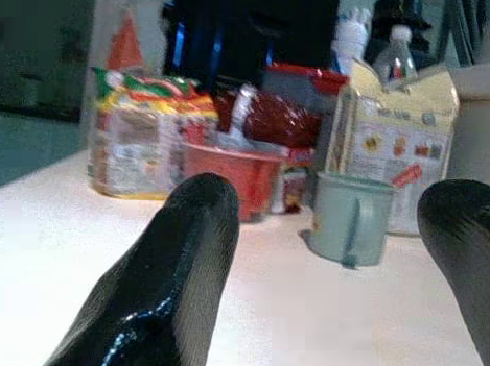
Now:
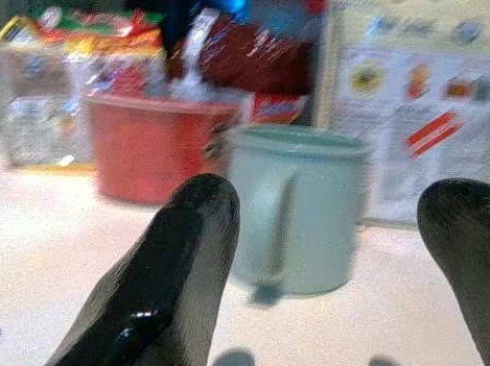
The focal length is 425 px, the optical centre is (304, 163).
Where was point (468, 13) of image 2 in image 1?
[425, 106]
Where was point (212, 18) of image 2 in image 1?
[252, 91]
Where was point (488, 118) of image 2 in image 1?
[437, 167]
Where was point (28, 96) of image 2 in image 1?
[128, 143]
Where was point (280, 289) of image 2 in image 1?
[357, 259]
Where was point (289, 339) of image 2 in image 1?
[379, 276]
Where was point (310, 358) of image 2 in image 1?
[394, 281]
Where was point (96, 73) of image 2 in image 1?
[176, 127]
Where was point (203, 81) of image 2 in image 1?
[244, 136]
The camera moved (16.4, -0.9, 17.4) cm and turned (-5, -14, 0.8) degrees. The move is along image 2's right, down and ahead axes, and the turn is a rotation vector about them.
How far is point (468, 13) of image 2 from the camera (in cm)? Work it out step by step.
Same point in image 1: (425, 106)
Lens distortion: small
Without the rotation = (425, 106) rotated by (5, 14, -0.8) degrees = (550, 56)
Parallax in x = 550 - 468 = 82 px
Pixels from centre = 550 - 304 = 246 px
Depth = (focal length * move right - pixels from centre * move ahead) / parallax = (425 * 16.4 - 246 * 17.4) / 82 = (6970 - 4280.4) / 82 = 2689.6 / 82 = 32.8 cm
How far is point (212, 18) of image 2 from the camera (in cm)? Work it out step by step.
Same point in image 1: (252, 91)
Lens distortion: small
Without the rotation = (252, 91) rotated by (5, 14, -0.8) degrees = (355, 52)
Parallax in x = 355 - 212 = 143 px
Pixels from centre = 355 - 304 = 51 px
Depth = (focal length * move right - pixels from centre * move ahead) / parallax = (425 * 16.4 - 51 * 17.4) / 143 = (6970 - 887.4) / 143 = 6082.6 / 143 = 42.5 cm
